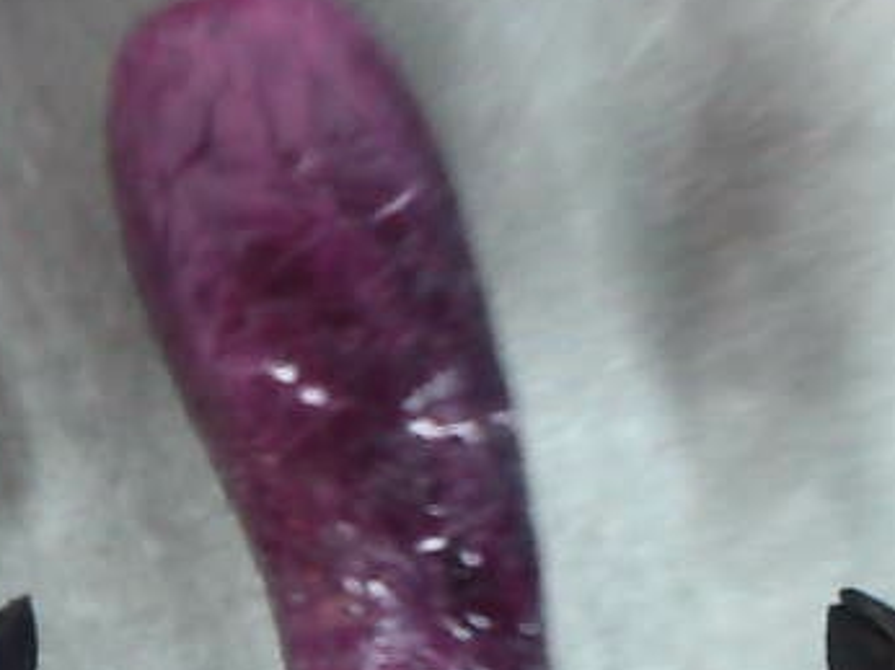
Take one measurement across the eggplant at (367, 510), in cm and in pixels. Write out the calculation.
Physical span ≈ 3.2 cm
Edge pixels: (254, 546), (520, 463)
Span in the image = √((520 - 254)² + (546 - 463)²) = 279 px
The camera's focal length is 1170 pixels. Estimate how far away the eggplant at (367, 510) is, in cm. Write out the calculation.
Depth = focal length × physical span / span in the image = 1170 × 3.2 / 279 = 13.4 cm
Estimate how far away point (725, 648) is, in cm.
17.3
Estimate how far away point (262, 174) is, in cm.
12.5
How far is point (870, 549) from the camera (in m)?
0.176
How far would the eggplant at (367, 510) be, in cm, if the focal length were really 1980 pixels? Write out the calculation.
Depth = focal length × physical span / span in the image = 1980 × 3.2 / 279 = 22.7 cm
